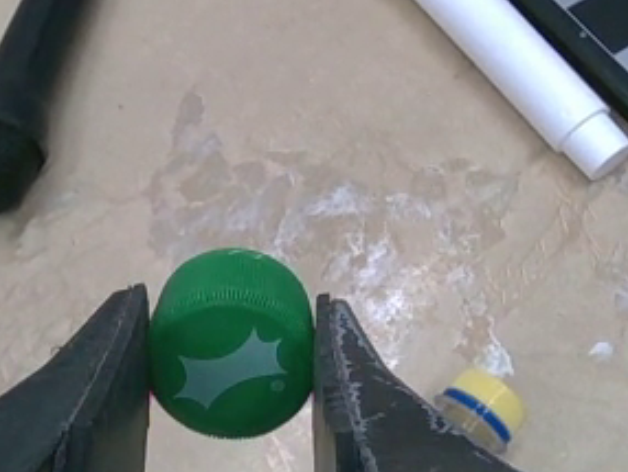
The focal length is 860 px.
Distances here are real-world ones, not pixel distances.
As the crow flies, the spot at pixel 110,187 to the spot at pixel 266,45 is 0.113 metres.
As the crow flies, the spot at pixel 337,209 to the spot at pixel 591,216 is 0.118 metres.
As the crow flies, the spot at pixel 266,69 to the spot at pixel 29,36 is 0.119 metres.
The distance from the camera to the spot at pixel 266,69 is 0.439 metres.
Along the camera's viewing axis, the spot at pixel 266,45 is 0.446 metres out.
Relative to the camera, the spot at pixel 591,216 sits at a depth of 0.402 metres.
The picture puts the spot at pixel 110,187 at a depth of 0.407 metres.
